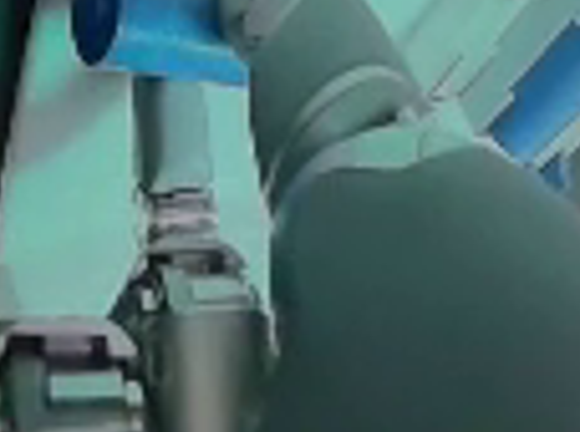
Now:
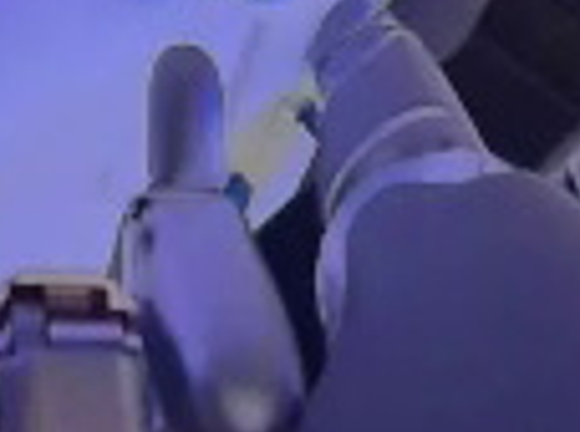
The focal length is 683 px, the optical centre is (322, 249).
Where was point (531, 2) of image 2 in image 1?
out of view
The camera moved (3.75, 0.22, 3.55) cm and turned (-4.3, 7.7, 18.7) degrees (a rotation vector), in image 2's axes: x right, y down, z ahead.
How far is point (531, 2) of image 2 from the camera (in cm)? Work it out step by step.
Same point in image 1: out of view, so can't triangulate
Estimated depth ~ 184.0 cm
